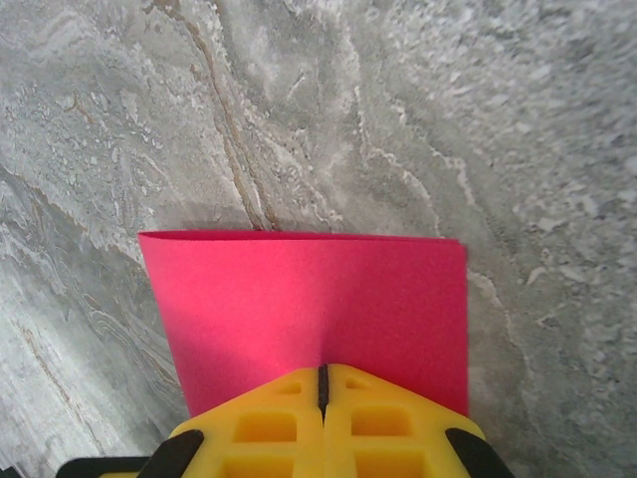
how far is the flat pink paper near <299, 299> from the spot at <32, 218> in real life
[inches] 6.8 in
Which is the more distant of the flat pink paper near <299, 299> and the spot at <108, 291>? The spot at <108, 291>
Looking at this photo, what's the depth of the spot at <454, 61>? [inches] 2.4 in
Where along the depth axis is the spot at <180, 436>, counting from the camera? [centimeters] 6.2 cm
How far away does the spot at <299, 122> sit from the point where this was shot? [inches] 3.2 in
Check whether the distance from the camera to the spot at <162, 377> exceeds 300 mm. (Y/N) N
